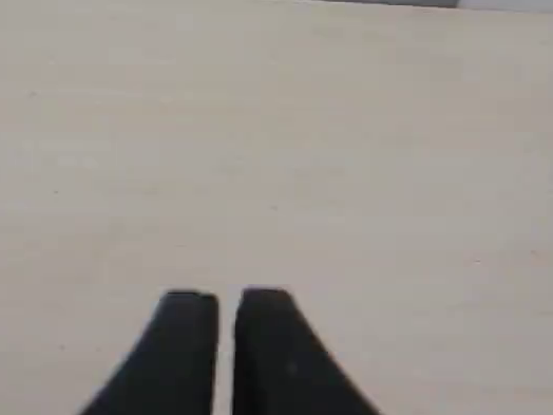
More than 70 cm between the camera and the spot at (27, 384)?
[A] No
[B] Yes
A
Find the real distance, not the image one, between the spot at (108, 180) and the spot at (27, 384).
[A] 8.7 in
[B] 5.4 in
B
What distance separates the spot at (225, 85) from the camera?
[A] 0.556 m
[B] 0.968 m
A
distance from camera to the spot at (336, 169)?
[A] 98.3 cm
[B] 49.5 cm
B
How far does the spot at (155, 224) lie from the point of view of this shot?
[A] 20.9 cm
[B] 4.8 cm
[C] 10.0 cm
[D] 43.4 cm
D
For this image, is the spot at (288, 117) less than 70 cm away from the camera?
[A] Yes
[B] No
A
